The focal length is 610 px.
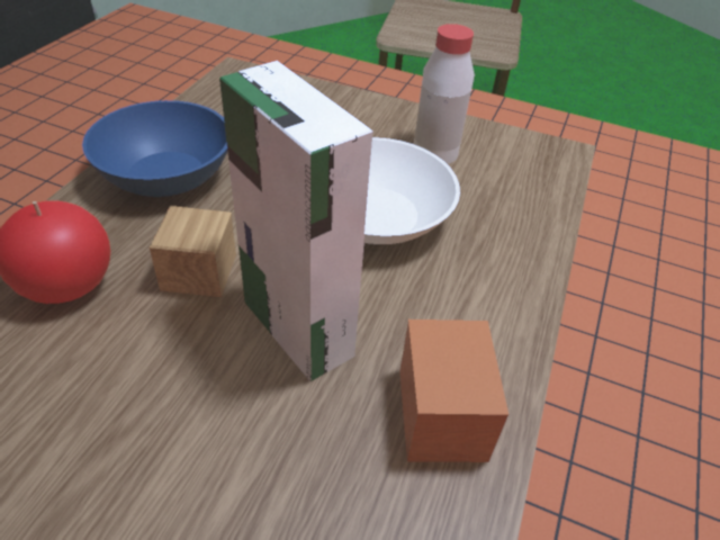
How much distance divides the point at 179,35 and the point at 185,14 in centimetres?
213.3

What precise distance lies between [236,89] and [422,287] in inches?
8.39

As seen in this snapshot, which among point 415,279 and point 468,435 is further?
point 415,279

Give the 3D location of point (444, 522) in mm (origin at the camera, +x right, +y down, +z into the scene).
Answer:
(46, 137, 330)

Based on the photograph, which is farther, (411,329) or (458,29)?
(458,29)

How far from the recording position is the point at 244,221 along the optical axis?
0.37m

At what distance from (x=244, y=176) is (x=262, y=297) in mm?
92

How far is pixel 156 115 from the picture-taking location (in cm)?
55.2

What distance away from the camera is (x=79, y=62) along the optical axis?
67.7cm

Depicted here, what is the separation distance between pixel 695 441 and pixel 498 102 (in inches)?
16.22

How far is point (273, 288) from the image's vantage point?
14.75 inches

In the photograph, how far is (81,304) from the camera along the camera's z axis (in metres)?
0.43

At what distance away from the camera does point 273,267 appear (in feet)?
1.18

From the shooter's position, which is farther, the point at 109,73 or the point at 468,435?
the point at 109,73

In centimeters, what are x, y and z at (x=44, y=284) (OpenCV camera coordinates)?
(-20.1, 0.9, 38.8)

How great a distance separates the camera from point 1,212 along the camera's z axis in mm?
492

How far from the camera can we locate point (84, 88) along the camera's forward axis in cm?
63.8
